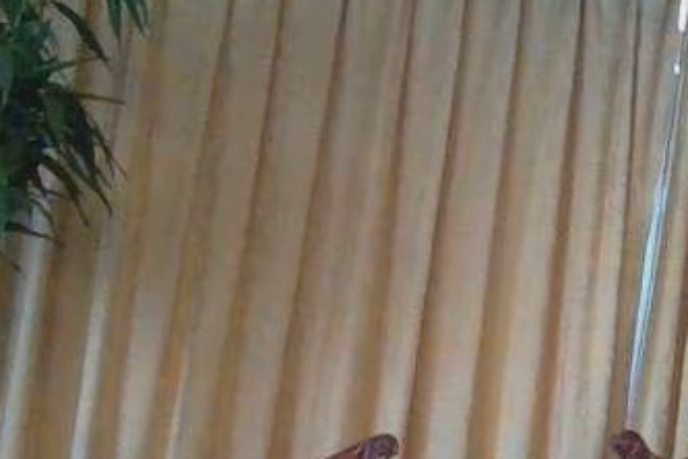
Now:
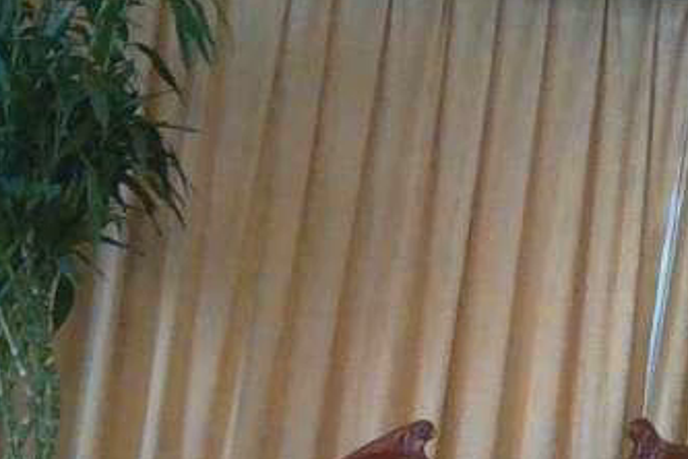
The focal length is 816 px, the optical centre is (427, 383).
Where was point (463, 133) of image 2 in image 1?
[429, 116]
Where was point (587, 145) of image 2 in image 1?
[565, 131]
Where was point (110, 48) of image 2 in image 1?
[22, 5]
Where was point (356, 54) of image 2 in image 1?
[311, 29]
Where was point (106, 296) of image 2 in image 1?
[29, 295]
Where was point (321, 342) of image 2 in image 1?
[272, 346]
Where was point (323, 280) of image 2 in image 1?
[274, 277]
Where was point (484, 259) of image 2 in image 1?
[453, 255]
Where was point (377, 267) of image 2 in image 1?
[334, 264]
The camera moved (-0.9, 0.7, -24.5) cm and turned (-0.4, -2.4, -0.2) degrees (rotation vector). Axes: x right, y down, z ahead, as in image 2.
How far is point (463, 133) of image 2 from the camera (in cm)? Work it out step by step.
In image 1: (429, 116)
Lens distortion: small
Corrected for the turn = (429, 116) rotated by (0.4, 2.4, 0.2) degrees = (464, 109)
Parallax in y = 109 - 133 = -24 px
Pixels from centre = 109 - 383 = -274 px
Depth = (focal length × move down - pixels from centre × move ahead) / parallax = (816 × 0.7 - (-274) × (-24.5)) / (-24) = (571.2 - 6713) / (-24) = -6141.8 / (-24) = 255.9 cm
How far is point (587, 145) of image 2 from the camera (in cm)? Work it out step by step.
In image 1: (565, 131)
Lens distortion: small
Corrected for the turn = (565, 131) rotated by (0.4, 2.4, 0.2) degrees = (602, 123)
Parallax in y = 123 - 145 = -22 px
Pixels from centre = 123 - 383 = -260 px
Depth = (focal length × move down - pixels from centre × move ahead) / parallax = (816 × 0.7 - (-260) × (-24.5)) / (-22) = (571.2 - 6370) / (-22) = -5798.8 / (-22) = 263.6 cm
